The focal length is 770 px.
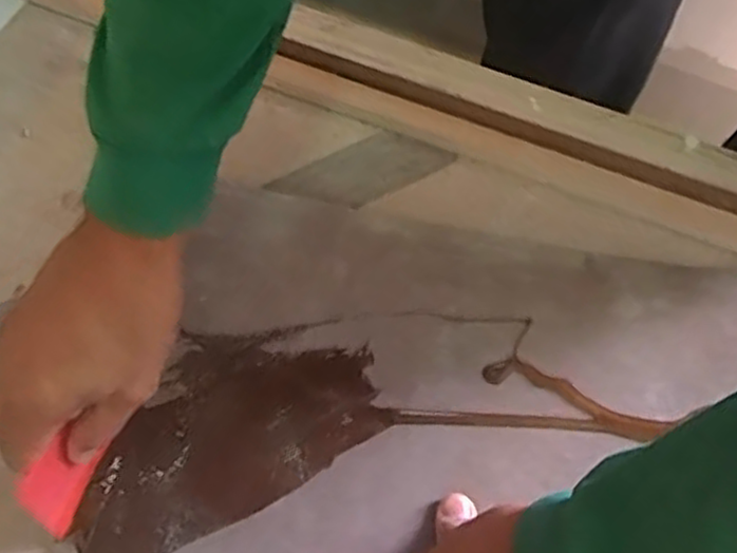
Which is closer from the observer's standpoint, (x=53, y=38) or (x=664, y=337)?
(x=664, y=337)

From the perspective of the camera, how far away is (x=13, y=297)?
0.531m

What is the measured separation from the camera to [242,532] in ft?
1.549

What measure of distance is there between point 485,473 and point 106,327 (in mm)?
262

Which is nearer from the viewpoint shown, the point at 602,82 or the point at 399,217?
the point at 399,217

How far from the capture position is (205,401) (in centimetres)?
49.6

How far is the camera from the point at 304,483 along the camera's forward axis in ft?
1.596

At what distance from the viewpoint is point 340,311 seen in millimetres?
530

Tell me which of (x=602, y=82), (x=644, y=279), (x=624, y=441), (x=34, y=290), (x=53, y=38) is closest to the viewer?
(x=34, y=290)

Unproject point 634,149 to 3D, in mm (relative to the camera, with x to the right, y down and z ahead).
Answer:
(195, -94, 570)

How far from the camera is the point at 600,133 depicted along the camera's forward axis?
57.2cm

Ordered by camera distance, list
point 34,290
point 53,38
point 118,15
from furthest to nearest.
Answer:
point 53,38 > point 34,290 > point 118,15

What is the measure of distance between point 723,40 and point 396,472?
70.7 cm

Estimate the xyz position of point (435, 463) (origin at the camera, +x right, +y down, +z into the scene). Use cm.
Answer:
(4.3, 12.0, 49.9)

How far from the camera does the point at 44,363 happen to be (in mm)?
363

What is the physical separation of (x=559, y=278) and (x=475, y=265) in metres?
0.061

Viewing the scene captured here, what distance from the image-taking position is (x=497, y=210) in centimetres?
58.6

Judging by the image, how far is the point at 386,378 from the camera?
517 mm

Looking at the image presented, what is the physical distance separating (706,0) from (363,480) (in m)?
0.712

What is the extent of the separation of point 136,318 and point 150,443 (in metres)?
0.143

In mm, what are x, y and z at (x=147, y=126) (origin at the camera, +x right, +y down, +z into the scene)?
(-102, -69, 346)

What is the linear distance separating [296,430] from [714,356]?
0.288 meters

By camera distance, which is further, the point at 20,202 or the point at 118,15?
the point at 20,202
